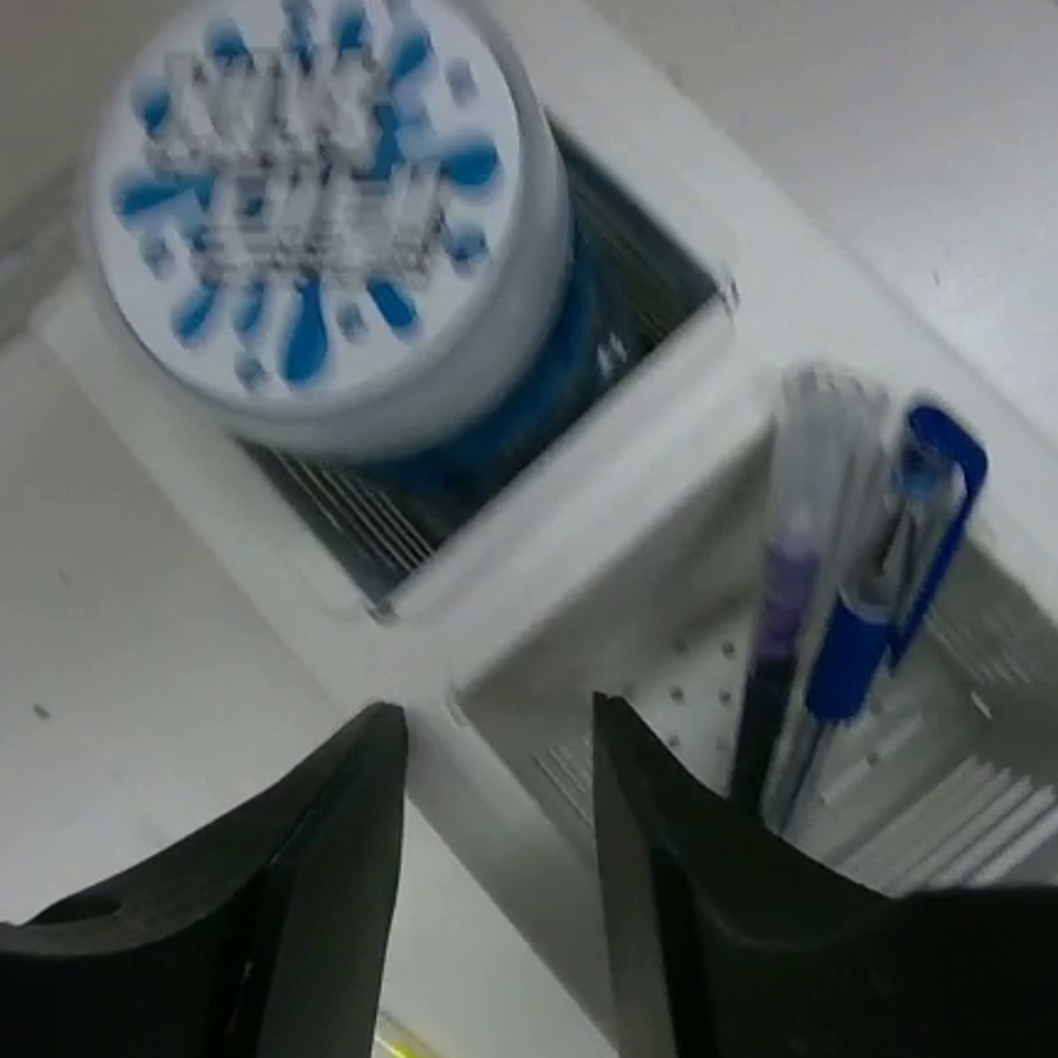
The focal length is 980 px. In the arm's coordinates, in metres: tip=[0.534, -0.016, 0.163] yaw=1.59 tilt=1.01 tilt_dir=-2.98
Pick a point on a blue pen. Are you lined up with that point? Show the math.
Blue pen: pixel (904, 562)
Where the gripper would land if it went straight down: (509, 720)
Offset right in the image ≈ 0.059 m
Offset up in the image ≈ 0.022 m
Image right, in the arm's axes = (cos(yaw), sin(yaw)) = (cos(1.59), sin(1.59)) = (-0.019, 1.000)
Image up, in the arm's axes = (-sin(yaw), cos(yaw)) = (-1.000, -0.019)
Move = offset right × image right + offset up × image up = 0.059 × (-0.019, 1.000) + 0.022 × (-1.000, -0.019) = (-0.023, 0.059) m
Target = tip + move = (0.534, -0.016) + (-0.023, 0.059) = (0.511, 0.043) m
Distance to move = √((-0.023)² + 0.059²) = 0.063 m
Lined up (within 0.02 m)? 0.063 ≥ 0.02, so no
